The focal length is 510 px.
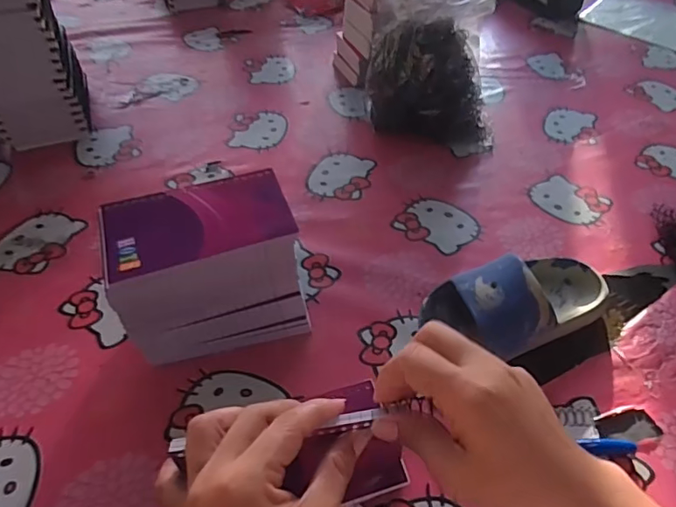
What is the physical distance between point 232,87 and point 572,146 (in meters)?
0.46

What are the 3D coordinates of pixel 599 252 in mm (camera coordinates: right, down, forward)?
(267, -1, 506)

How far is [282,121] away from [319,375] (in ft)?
1.23

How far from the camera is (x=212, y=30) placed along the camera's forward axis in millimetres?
847

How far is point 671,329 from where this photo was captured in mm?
435

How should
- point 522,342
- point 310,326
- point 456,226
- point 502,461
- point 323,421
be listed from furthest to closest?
point 456,226 > point 310,326 > point 522,342 > point 323,421 > point 502,461

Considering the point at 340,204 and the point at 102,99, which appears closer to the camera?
the point at 340,204

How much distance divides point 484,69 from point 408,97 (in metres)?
0.23

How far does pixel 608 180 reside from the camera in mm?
576

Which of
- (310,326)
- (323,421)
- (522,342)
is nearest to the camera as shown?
(323,421)

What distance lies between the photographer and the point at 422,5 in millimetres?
536

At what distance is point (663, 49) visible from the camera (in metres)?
0.80

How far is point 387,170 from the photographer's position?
23.52 inches

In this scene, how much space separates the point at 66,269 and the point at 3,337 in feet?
0.26

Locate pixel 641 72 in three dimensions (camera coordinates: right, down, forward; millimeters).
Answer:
(463, -277, 752)

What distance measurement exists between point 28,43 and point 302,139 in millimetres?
303

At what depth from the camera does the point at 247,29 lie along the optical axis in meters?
0.85

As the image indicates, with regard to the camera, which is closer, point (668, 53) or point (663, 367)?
point (663, 367)

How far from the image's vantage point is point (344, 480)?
27.3 centimetres

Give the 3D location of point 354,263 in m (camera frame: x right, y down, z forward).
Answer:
(0.017, 0.010, 0.504)

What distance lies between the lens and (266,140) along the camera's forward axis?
2.114ft

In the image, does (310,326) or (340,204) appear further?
(340,204)

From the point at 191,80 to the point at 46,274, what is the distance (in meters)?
0.36
